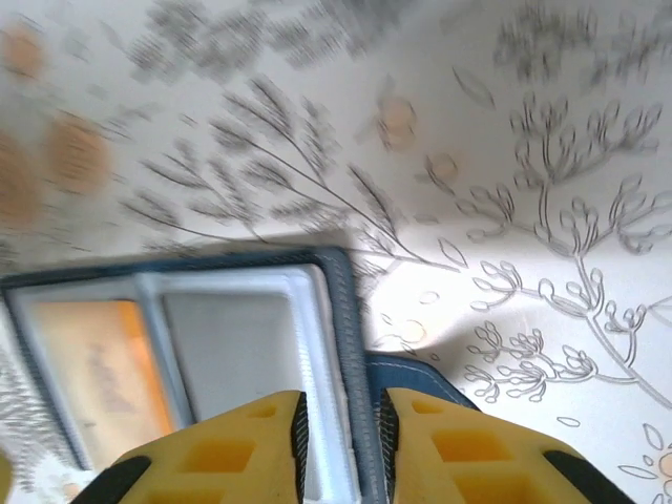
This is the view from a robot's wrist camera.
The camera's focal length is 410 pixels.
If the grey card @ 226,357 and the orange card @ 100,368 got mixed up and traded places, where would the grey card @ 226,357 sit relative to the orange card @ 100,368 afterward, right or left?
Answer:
Left
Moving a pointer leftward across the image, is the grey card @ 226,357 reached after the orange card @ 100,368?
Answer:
No
